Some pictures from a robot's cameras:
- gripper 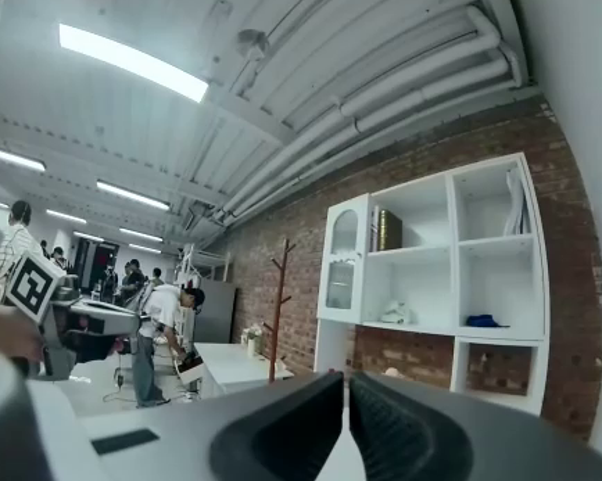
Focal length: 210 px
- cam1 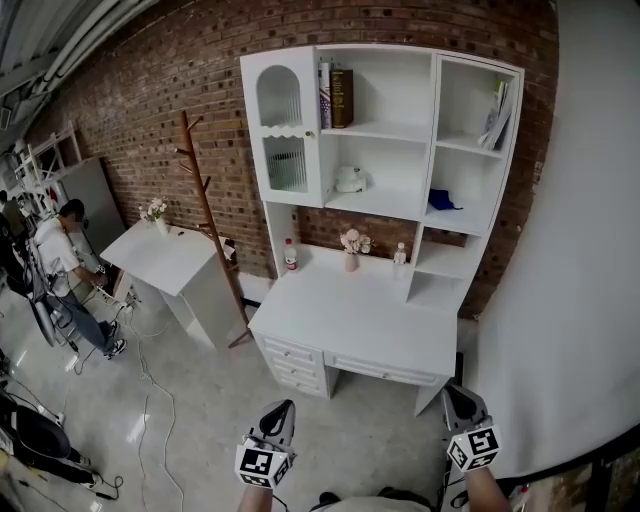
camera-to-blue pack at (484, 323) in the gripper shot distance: 52 cm
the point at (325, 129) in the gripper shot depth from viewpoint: 144 cm
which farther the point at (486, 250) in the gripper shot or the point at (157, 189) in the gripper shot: the point at (157, 189) in the gripper shot
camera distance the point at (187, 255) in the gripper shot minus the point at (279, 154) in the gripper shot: 179 cm
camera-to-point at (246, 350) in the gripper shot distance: 219 cm
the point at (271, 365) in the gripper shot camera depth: 114 cm
